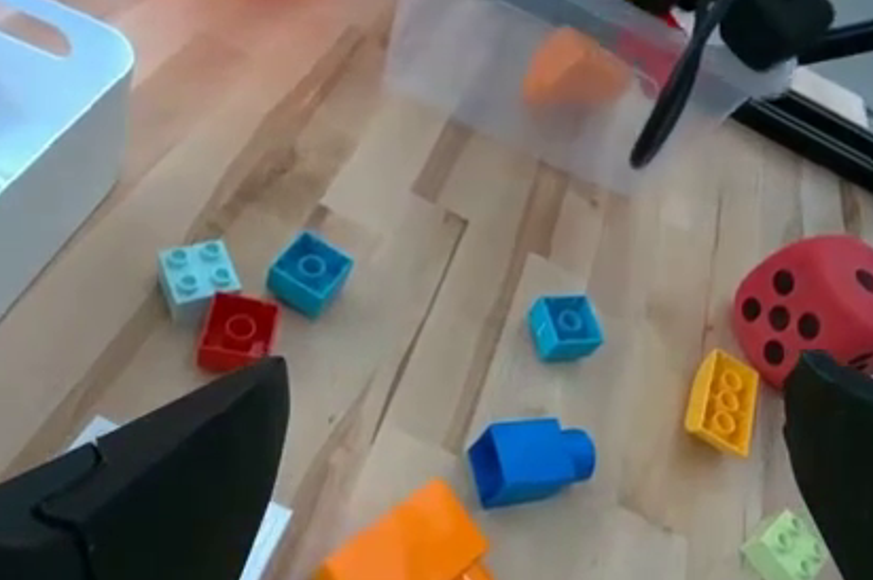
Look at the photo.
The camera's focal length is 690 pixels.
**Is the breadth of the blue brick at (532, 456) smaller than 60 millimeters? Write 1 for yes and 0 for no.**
1

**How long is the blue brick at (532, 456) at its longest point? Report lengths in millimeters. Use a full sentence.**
The real-world length of the blue brick at (532, 456) comes to approximately 62 millimeters.

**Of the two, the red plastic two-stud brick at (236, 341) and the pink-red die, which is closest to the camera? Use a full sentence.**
Of the two, the red plastic two-stud brick at (236, 341) and the pink-red die, the one nearest the camera is the red plastic two-stud brick.

